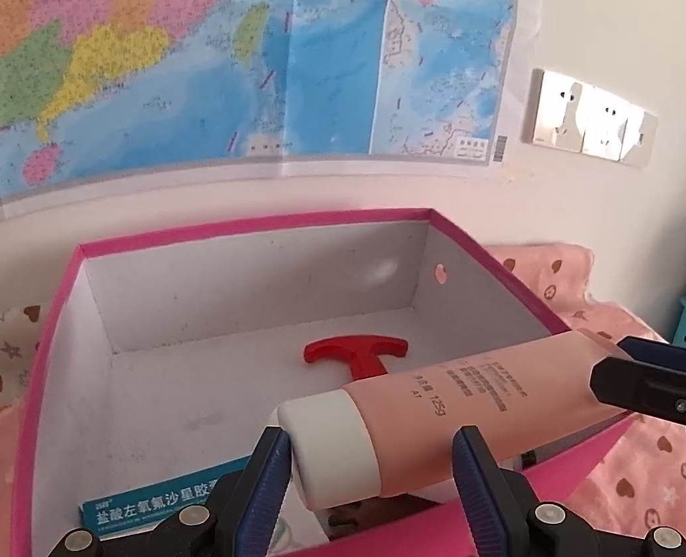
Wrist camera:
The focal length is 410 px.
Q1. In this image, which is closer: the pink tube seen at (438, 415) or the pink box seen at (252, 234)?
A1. That's the pink tube.

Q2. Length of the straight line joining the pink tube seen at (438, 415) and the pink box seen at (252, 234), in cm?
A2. Roughly 22.2 centimetres.

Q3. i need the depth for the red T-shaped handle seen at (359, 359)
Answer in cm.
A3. Somewhere near 30.1 centimetres.

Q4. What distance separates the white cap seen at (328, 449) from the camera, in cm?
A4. Maybe 11.2 centimetres.

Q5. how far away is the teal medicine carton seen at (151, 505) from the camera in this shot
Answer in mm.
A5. Looks like 164 millimetres.

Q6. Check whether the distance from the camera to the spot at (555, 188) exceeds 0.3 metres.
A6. Yep

